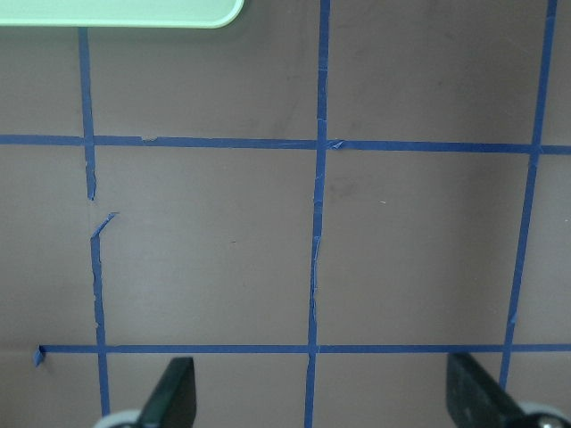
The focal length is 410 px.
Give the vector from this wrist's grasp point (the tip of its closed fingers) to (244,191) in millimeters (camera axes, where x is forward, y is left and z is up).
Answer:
(294, 58, 84)

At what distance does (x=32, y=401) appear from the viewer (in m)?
0.49

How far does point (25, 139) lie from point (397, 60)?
1.308 feet

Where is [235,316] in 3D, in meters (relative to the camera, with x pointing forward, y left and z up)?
(0.483, 0.060, -0.118)

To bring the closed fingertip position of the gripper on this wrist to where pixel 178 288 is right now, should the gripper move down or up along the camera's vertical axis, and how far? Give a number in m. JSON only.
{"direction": "down", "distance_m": 0.026}

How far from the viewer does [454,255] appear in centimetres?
48.1

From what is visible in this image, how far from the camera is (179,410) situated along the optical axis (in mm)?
125

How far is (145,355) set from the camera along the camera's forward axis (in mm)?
488

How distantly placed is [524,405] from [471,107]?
38.3cm

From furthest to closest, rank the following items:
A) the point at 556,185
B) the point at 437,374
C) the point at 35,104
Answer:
the point at 437,374, the point at 556,185, the point at 35,104

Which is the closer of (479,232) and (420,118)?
(420,118)

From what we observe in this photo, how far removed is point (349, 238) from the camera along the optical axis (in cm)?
47.1

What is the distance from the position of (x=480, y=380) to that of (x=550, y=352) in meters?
0.49

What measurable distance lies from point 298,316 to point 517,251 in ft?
0.88

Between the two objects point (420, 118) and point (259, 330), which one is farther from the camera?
point (259, 330)

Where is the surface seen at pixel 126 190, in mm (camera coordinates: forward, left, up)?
(448, 173, 27)

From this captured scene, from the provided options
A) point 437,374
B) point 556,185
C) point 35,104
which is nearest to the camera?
point 35,104

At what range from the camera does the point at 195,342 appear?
48.8 centimetres

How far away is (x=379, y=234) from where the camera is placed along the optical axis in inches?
18.59

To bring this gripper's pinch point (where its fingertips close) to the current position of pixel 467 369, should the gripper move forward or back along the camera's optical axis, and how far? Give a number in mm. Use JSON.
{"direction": "back", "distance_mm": 29}

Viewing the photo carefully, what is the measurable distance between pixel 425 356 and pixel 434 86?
317mm

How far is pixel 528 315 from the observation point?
0.50m

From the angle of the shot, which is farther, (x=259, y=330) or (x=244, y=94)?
(x=259, y=330)

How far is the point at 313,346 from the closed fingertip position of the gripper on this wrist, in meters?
0.35

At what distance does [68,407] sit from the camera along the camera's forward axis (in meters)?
0.50

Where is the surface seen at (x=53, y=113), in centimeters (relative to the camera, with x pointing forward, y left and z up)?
(42.9, 24.1, 10.6)

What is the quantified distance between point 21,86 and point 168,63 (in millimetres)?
151
